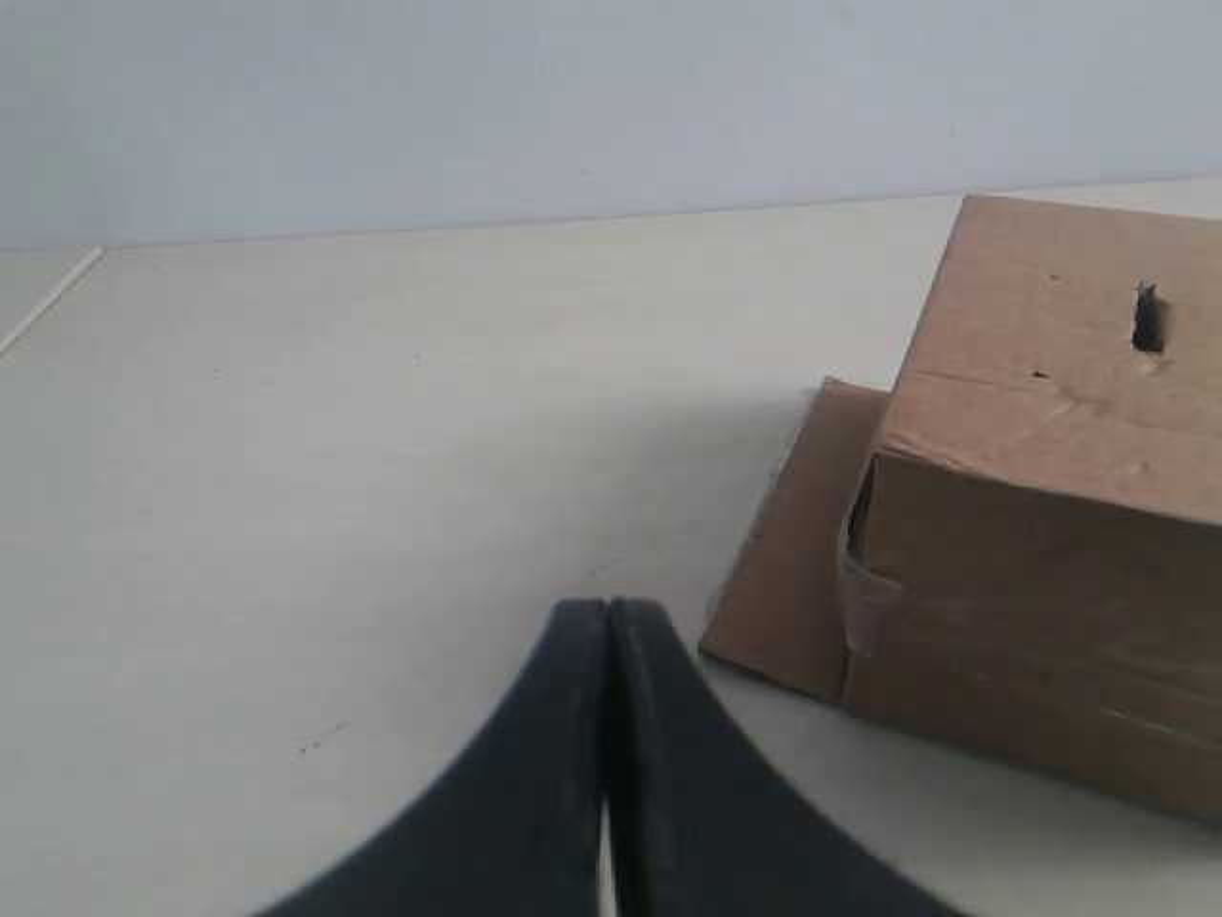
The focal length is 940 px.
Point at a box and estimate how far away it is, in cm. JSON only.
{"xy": [1041, 518], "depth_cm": 25.2}
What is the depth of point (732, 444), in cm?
44.7
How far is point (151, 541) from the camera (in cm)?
41.8
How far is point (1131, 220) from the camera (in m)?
0.368
